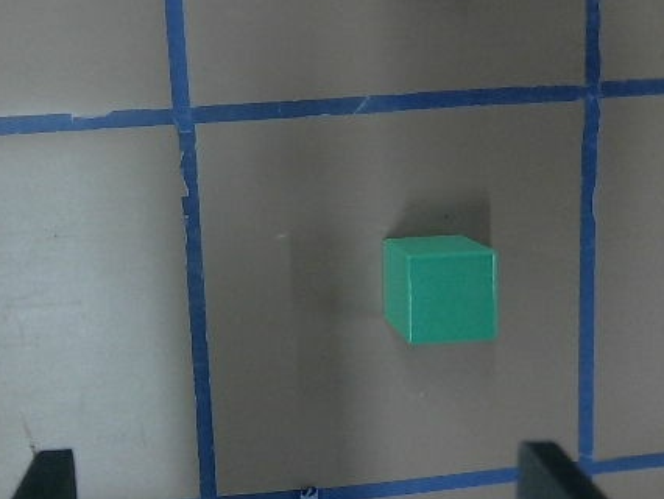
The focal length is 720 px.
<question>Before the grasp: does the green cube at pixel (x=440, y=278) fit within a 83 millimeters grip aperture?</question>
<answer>yes</answer>
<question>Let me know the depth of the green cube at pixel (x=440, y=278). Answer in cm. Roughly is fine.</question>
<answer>~38 centimeters</answer>
